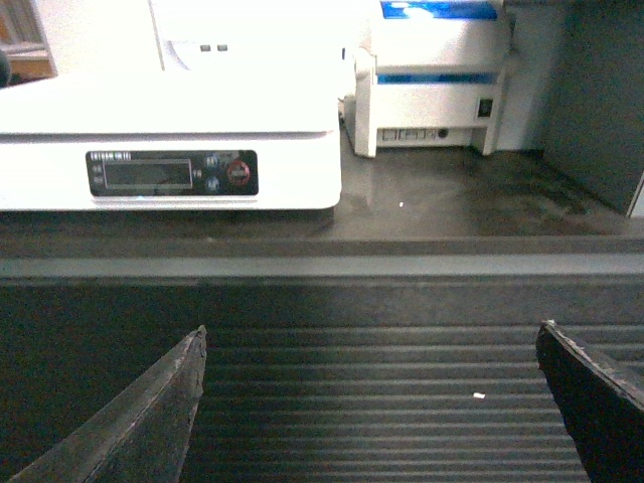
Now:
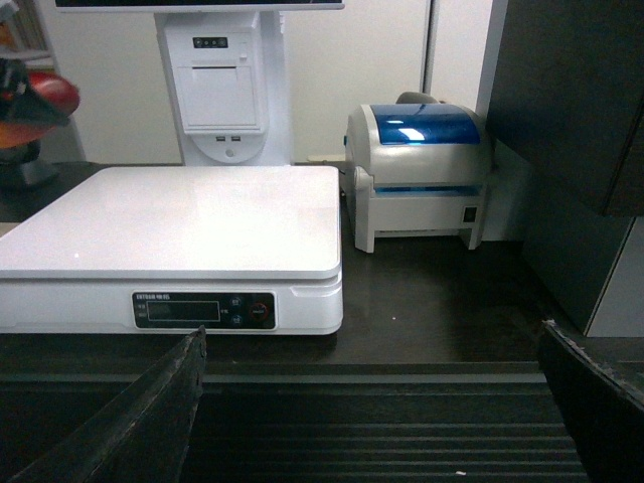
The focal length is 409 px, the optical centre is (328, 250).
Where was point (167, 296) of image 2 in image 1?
[128, 155]
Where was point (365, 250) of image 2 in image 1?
[366, 152]
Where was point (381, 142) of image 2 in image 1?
[384, 18]
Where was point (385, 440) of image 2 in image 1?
[392, 347]
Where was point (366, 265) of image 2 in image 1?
[368, 167]
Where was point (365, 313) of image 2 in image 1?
[367, 202]
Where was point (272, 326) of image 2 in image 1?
[254, 192]
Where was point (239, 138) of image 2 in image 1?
[227, 47]
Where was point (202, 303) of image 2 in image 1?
[170, 163]
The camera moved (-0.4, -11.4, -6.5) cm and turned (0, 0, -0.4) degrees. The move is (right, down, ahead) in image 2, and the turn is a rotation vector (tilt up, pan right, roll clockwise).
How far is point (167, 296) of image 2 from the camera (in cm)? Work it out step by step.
Same point in image 1: (128, 155)
Lens distortion: small
Corrected for the turn = (128, 155) rotated by (0, 0, 0.4) degrees = (129, 154)
Disparity in y = 154 - 296 = -142 px
Pixels from centre = 154 - 250 = -96 px
Depth = (focal length * move down - pixels from centre * move ahead) / disparity = (409 * (-11.4) - (-96) * (-6.5)) / (-142) = (-4662.6 - 624) / (-142) = -5286.6 / (-142) = 37.2 cm
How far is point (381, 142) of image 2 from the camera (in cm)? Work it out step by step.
Same point in image 1: (384, 18)
Lens distortion: small
Corrected for the turn = (384, 18) rotated by (0, 0, 0.4) degrees = (386, 18)
Disparity in y = 18 - 142 = -124 px
Pixels from centre = 18 - 250 = -232 px
Depth = (focal length * move down - pixels from centre * move ahead) / disparity = (409 * (-11.4) - (-232) * (-6.5)) / (-124) = (-4662.6 - 1508) / (-124) = -6170.6 / (-124) = 49.8 cm
